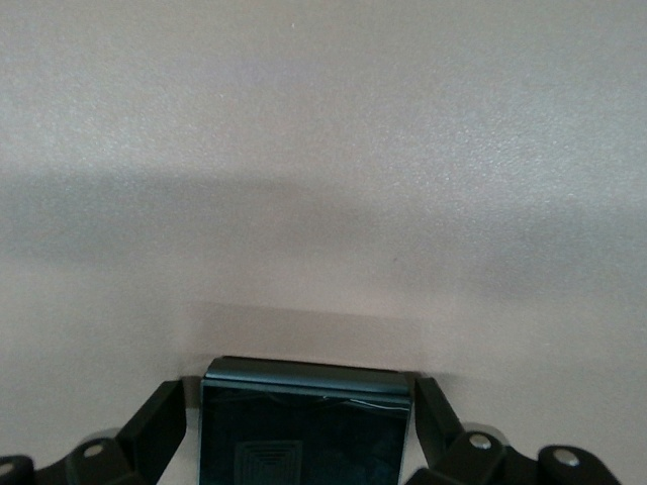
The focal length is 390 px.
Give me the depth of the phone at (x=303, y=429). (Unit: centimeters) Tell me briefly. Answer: Approximately 13.2cm.
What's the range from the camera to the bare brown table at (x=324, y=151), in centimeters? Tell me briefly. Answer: It's 13.5cm away.
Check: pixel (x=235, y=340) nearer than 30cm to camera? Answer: yes
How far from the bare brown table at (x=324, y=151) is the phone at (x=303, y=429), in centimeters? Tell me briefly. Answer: I'd say 9.5cm.
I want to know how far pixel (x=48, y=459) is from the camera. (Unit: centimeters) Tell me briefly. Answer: The depth is 15.1cm.
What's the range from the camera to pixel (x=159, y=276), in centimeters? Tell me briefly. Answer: About 14.1cm from the camera.
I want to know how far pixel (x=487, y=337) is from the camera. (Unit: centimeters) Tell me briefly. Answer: 14.4cm.
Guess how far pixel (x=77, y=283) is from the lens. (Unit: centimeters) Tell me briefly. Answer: About 14.1cm.
